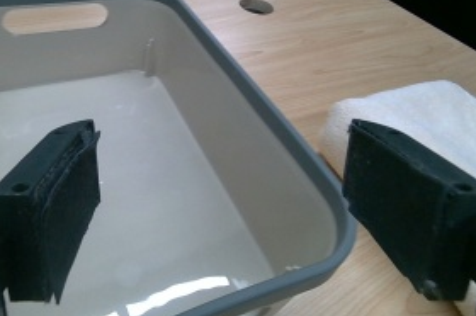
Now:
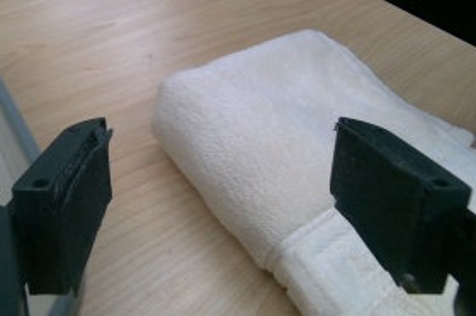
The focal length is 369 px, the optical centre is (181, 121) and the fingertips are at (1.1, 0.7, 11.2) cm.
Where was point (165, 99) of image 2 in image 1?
[340, 118]
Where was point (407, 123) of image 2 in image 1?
out of view
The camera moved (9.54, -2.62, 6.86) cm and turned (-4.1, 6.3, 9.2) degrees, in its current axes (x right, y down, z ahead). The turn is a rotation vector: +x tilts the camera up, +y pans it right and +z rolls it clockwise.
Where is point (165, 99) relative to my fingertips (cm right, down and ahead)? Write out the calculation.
In image 1: (340, 118)
Lens distortion: small
Without the rotation = (340, 118) rotated by (4.1, -6.3, -9.2) degrees = (290, 71)
Parallax in x = 290 - 165 = 125 px
Pixels from centre = 290 - 181 = 109 px
Depth = (focal length * move right - pixels from centre * move ahead) / parallax = (369 * 9.54 - 109 * 6.86) / 125 = (3520.26 - 747.74) / 125 = 2772.52 / 125 = 22.2 cm
Right of the camera = (x - centre x) * depth / focal length = (165 - 181) * 22.2 / 369 = -1.0 cm
Down from the camera = (y - centre y) * depth / focal length = (99 - 121) * 22.2 / 369 = -1.3 cm
From the fingertips = (right, down, depth) - fingertips = (-1.0, -1.3, 22.2) - (1.1, 0.7, 11.2) = (-2.1, -2.0, 11.0) cm
Between the fingers? no
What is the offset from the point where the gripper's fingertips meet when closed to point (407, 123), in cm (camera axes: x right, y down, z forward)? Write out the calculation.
In image 1: out of view, so can't triangulate
Estimated depth: about 23.3 cm
Right of the camera = (x - centre x) * depth / focal length = (407 - 181) * 23.3 / 369 = 14.3 cm
Down from the camera = (y - centre y) * depth / focal length = (123 - 121) * 23.3 / 369 = 0.1 cm
From the fingertips = (right, down, depth) - fingertips = (14.3, 0.1, 23.3) - (1.1, 0.7, 11.2) = (13.2, -0.6, 12.1) cm
Between the fingers? no
